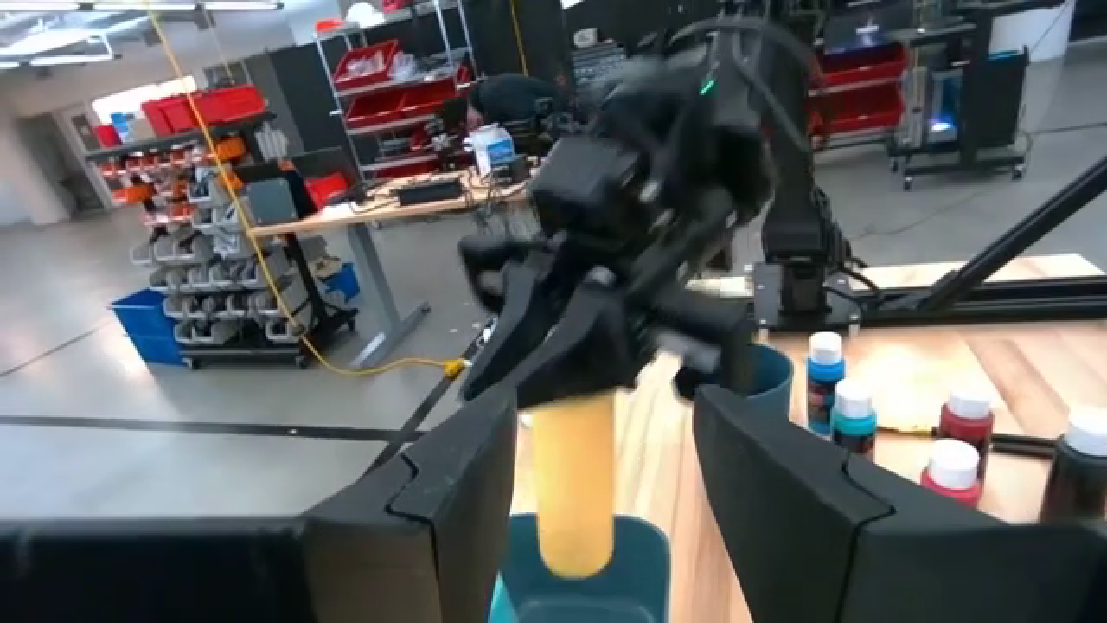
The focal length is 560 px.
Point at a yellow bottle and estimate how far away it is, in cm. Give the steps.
Position in the image: (575, 423)
Edge pixels: (537, 484), (613, 484)
Size in the image = 613 - 537 = 76 px
Actual size ≈ 4.5 cm
Depth = focal length * actual size / size in the image = 560 * 4.5 / 76 = 33.2 cm
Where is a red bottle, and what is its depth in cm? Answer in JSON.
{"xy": [966, 423], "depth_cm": 41.9}
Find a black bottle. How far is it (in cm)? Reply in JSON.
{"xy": [1075, 500], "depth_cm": 38.4}
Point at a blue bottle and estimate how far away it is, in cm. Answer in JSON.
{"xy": [851, 414], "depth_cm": 44.3}
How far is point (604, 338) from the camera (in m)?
0.265
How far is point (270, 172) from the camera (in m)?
2.441
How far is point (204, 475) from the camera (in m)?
2.190
